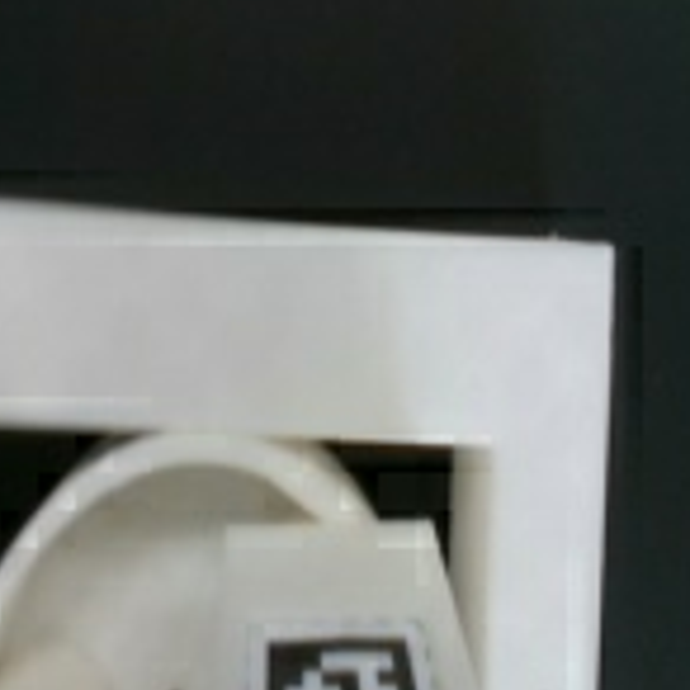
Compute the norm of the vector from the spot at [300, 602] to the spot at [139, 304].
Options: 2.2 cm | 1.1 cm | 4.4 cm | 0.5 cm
4.4 cm
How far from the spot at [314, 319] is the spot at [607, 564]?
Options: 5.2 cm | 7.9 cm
7.9 cm
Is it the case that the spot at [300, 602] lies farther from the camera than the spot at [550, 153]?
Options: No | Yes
No
